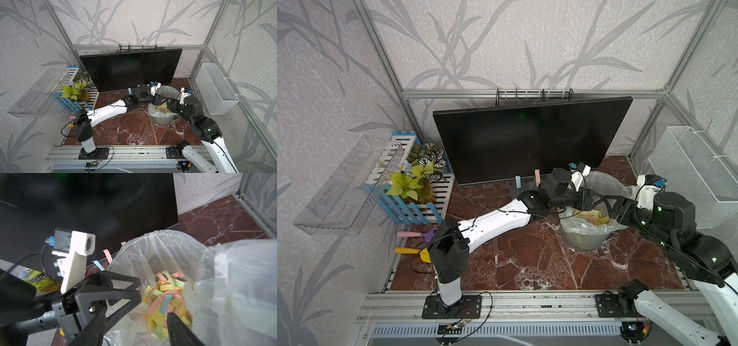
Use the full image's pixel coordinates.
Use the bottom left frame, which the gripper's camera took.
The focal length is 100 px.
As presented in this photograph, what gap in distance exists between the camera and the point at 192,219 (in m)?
0.524

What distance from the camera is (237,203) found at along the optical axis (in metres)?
0.445

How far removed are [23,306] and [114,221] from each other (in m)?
0.250

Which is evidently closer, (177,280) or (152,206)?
(152,206)

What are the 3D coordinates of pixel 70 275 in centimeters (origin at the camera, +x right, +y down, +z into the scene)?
(-9.1, 2.1, 13.8)

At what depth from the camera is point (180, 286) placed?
0.333 m

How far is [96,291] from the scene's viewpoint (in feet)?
0.409

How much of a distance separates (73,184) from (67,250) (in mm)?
165

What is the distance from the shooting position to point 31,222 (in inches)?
10.34

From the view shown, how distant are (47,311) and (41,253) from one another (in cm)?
31.4

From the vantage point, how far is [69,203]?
24.0 centimetres

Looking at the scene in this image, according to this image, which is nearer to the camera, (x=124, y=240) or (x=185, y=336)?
(x=185, y=336)

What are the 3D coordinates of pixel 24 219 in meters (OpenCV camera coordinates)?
(-0.292, -0.099, 0.255)

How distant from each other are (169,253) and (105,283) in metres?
0.169

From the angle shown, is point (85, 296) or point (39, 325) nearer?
point (85, 296)

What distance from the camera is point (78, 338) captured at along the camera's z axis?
6.2 cm

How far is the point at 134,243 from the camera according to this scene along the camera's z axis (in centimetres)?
24.8
